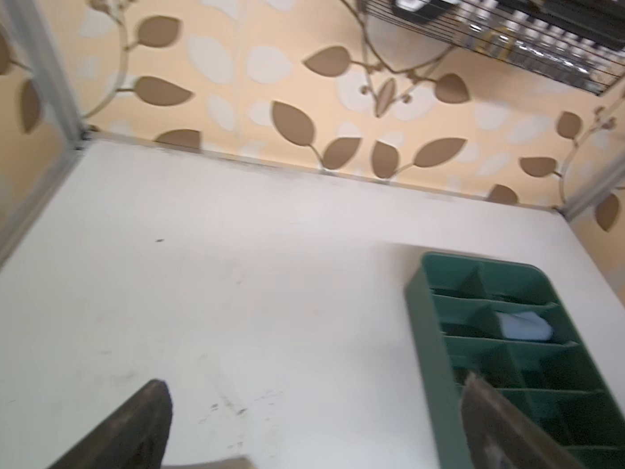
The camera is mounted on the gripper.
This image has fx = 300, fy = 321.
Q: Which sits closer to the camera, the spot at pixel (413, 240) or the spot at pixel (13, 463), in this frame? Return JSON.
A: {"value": "spot at pixel (13, 463)"}
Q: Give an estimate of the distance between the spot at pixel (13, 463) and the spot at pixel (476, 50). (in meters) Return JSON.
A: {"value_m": 0.665}
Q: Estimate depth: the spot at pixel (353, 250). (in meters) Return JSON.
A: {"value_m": 0.554}
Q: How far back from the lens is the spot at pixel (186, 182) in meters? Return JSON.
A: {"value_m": 0.568}
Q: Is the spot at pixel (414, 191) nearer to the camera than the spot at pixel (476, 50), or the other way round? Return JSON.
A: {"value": "spot at pixel (476, 50)"}
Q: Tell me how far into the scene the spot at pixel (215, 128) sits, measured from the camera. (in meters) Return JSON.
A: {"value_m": 0.617}
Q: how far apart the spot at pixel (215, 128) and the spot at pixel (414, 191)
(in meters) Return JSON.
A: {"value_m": 0.462}
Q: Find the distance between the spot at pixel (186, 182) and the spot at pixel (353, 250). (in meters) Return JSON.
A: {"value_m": 0.340}
